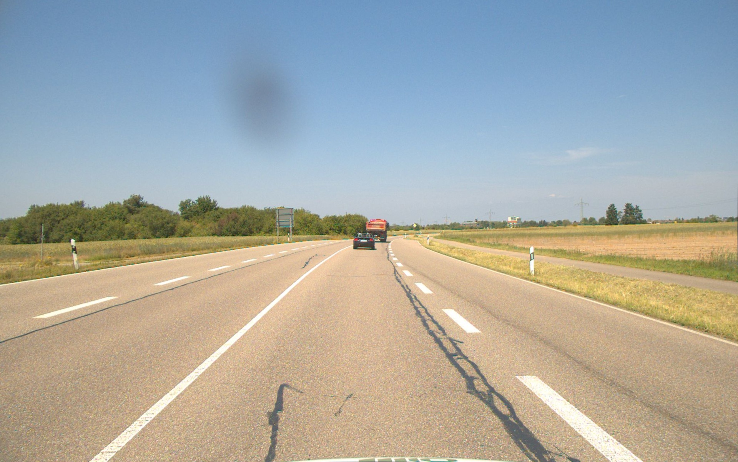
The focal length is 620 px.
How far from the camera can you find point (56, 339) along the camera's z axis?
28.0ft

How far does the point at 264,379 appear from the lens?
633 centimetres

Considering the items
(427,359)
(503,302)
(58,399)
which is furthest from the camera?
(503,302)

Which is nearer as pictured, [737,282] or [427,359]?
[427,359]

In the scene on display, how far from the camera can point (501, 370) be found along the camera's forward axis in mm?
6990

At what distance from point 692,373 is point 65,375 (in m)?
6.82

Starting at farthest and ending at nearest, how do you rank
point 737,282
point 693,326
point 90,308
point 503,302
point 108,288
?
point 737,282 > point 108,288 > point 503,302 > point 90,308 > point 693,326

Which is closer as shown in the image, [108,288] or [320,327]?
[320,327]

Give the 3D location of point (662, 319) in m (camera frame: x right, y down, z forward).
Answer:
(5.29, 1.62, 11.43)

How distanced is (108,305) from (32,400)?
7.13 m

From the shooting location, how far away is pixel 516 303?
13632 mm

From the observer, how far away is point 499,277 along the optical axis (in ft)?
71.0

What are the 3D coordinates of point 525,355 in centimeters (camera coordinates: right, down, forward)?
(188, 153, 779)

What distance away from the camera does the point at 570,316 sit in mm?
11651

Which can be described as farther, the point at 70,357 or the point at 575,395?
the point at 70,357

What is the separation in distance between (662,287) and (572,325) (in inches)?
328

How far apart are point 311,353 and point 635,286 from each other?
1367 centimetres

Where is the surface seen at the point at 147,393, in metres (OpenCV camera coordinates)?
(-2.11, 1.47, 5.74)

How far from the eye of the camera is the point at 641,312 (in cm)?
1255

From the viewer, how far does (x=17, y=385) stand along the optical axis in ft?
19.8

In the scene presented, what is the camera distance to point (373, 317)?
11.2 meters

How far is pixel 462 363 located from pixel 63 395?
415cm

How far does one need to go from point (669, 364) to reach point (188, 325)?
699cm
